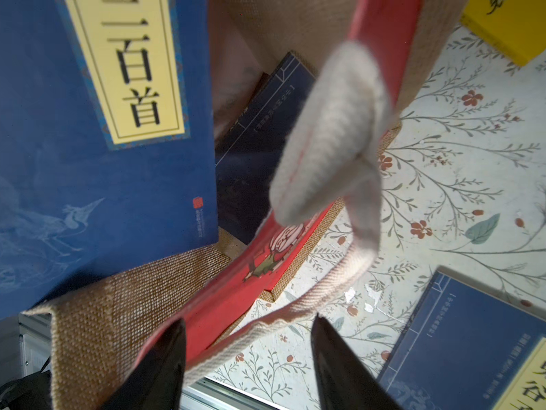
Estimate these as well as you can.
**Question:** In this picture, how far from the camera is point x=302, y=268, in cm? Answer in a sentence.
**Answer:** Looking through the camera, point x=302, y=268 is about 30.5 cm away.

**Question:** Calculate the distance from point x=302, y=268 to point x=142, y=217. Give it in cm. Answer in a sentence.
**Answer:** Going straight from point x=302, y=268 to point x=142, y=217 covers 23.5 cm.

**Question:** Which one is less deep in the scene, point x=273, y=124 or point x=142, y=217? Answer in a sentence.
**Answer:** Comparing how far point x=273, y=124 and point x=142, y=217 are from the camera, the nearer is point x=142, y=217.

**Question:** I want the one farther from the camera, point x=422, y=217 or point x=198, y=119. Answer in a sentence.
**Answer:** In this photo, of point x=422, y=217 and point x=198, y=119, the more distant one is point x=422, y=217.

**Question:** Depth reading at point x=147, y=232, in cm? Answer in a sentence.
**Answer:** The distance from the camera to point x=147, y=232 is 11.0 cm.

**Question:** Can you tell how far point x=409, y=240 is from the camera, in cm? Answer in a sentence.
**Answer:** Measured from the camera, point x=409, y=240 is 26.7 cm away.

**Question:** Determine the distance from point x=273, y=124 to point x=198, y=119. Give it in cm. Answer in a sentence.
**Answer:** From point x=273, y=124 to point x=198, y=119 it is 9.8 cm.

